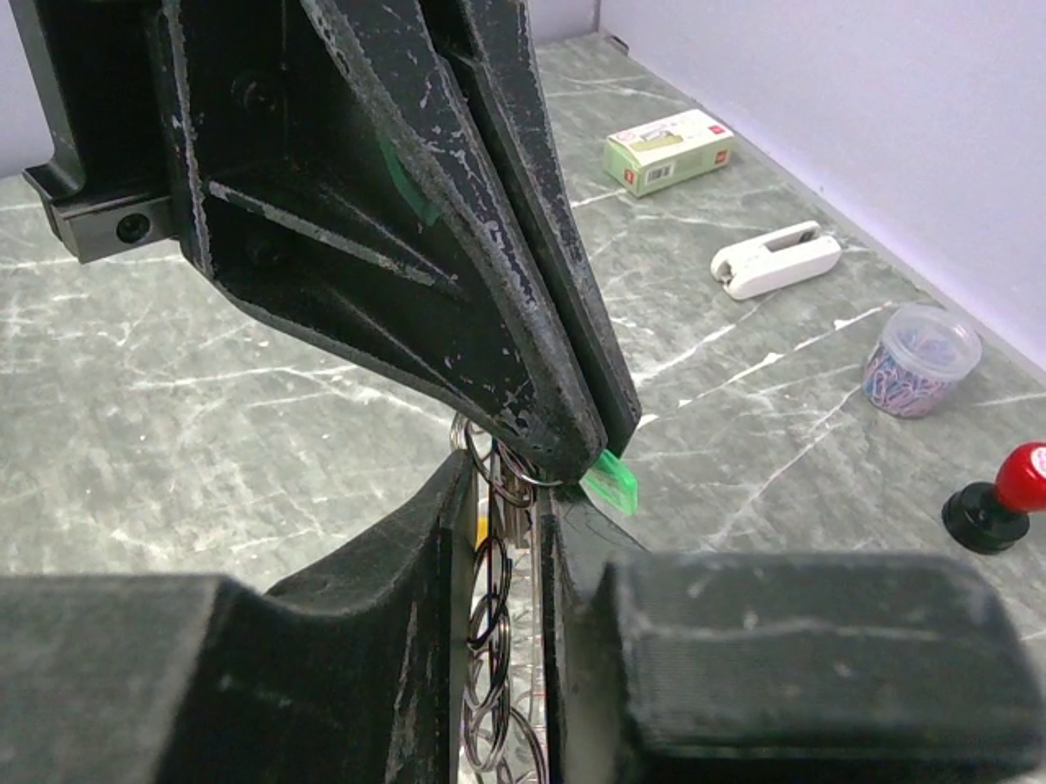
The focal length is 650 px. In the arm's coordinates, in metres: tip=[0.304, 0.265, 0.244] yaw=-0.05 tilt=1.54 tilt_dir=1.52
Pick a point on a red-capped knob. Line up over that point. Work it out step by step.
Red-capped knob: pixel (1019, 469)
Where the gripper would land: (521, 460)
Gap right in the image ≈ 0.272 m
Gap up in the image ≈ 0.100 m
Image right, in the arm's axes = (cos(yaw), sin(yaw)) = (cos(-0.05), sin(-0.05)) = (0.999, -0.050)
Image up, in the arm's axes = (-sin(yaw), cos(yaw)) = (0.050, 0.999)
Move = gap right · image right + gap up · image up = 0.272 · (0.999, -0.050) + 0.100 · (0.050, 0.999) = (0.277, 0.086) m
New position = tip + move = (0.304, 0.265) + (0.277, 0.086) = (0.581, 0.351) m
Distance to move = √(0.277² + 0.086²) = 0.290 m
Lined up before moving (within 0.02 m)? 0.290 ≥ 0.02, so no
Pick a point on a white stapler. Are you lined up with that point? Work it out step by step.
White stapler: pixel (775, 260)
Where the gripper would land: (521, 460)
Gap right in the image ≈ 0.197 m
Gap up in the image ≈ 0.309 m
Image right, in the arm's axes = (cos(yaw), sin(yaw)) = (cos(-0.05), sin(-0.05)) = (0.999, -0.050)
Image up, in the arm's axes = (-sin(yaw), cos(yaw)) = (0.050, 0.999)
Move = gap right · image right + gap up · image up = 0.197 · (0.999, -0.050) + 0.309 · (0.050, 0.999) = (0.212, 0.299) m
New position = tip + move = (0.304, 0.265) + (0.212, 0.299) = (0.516, 0.564) m
Distance to move = √(0.212² + 0.299²) = 0.367 m
Lined up (within 0.02 m)? 0.367 ≥ 0.02, so no
